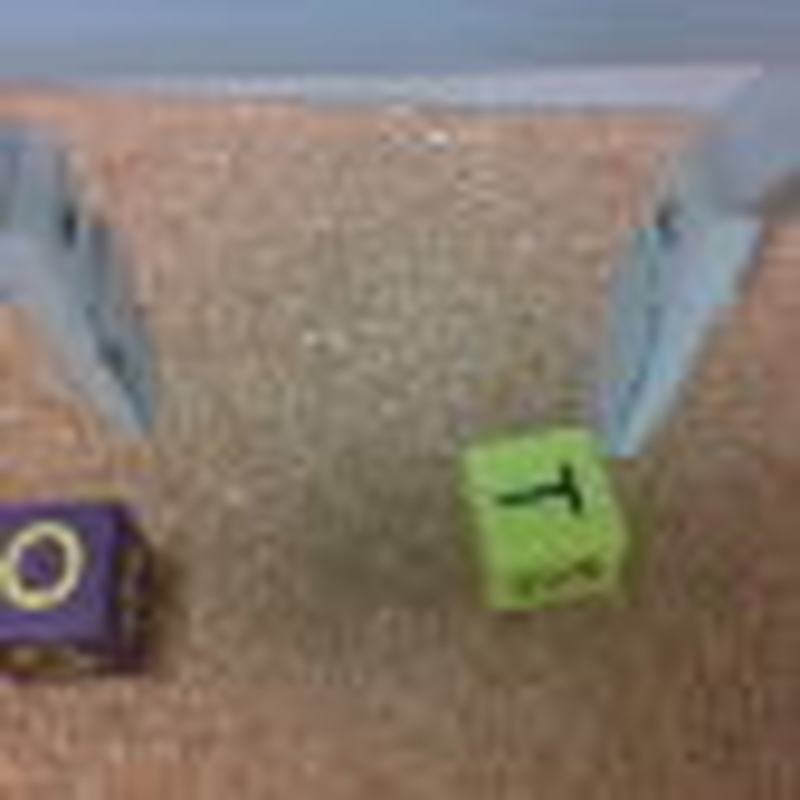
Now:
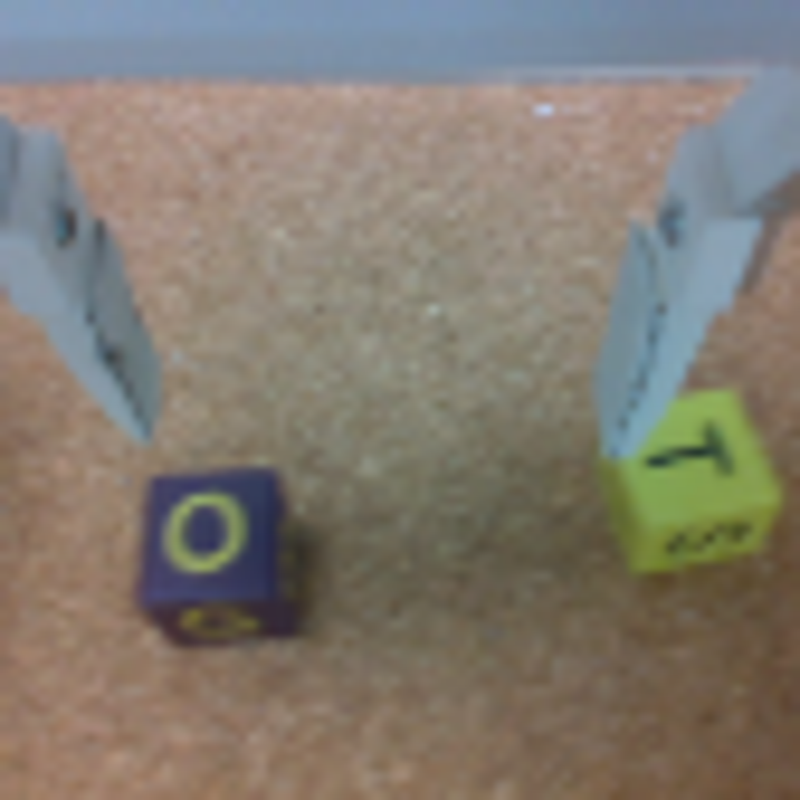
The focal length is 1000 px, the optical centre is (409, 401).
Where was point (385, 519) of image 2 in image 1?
[244, 551]
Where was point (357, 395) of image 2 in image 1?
[226, 422]
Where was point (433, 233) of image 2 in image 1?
[318, 258]
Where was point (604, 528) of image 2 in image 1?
[465, 566]
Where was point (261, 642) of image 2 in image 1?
[101, 681]
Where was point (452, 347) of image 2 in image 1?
[328, 376]
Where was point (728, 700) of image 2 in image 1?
[572, 745]
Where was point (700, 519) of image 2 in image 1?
[544, 563]
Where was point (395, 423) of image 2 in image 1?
[263, 453]
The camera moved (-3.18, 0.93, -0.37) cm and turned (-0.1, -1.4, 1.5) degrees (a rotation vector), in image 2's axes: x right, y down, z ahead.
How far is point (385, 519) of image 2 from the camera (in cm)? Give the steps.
Same point in image 1: (244, 551)
Lens distortion: small
Without the rotation = (244, 551) rotated by (0.1, 1.4, -1.5) degrees = (273, 553)
Disparity in x = 273 - 385 = -112 px
Pixels from centre = 273 - 409 = -136 px
Depth = (focal length * move right - pixels from centre * move ahead) / disparity = (1000 * (-3.18) - (-136) * (-0.37)) / (-112) = (-3180 - 50.32) / (-112) = -3230.32 / (-112) = 28.8 cm
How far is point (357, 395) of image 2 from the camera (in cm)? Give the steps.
Same point in image 1: (226, 422)
Lens distortion: small
Without the rotation = (226, 422) rotated by (0.1, 1.4, -1.5) degrees = (252, 425)
Disparity in x = 252 - 357 = -105 px
Pixels from centre = 252 - 409 = -157 px
Depth = (focal length * move right - pixels from centre * move ahead) / disparity = (1000 * (-3.18) - (-157) * (-0.37)) / (-105) = (-3180 - 58.09) / (-105) = -3238.09 / (-105) = 30.8 cm
